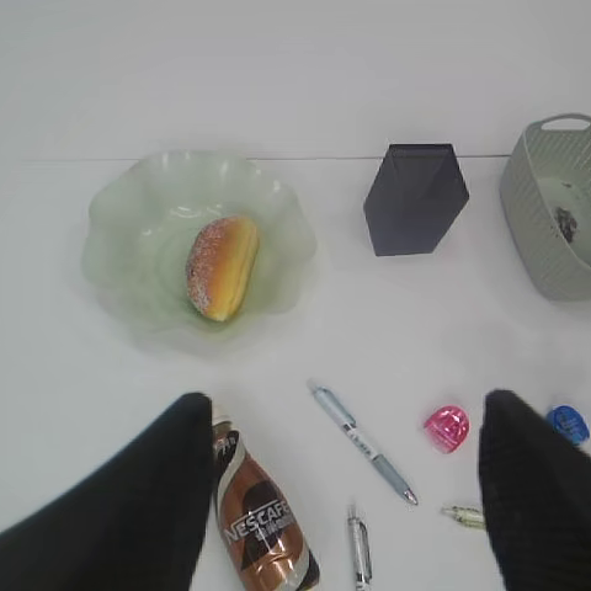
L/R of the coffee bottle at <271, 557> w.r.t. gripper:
left
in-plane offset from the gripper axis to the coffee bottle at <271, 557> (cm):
5 left, 29 down
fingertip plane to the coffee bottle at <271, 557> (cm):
25
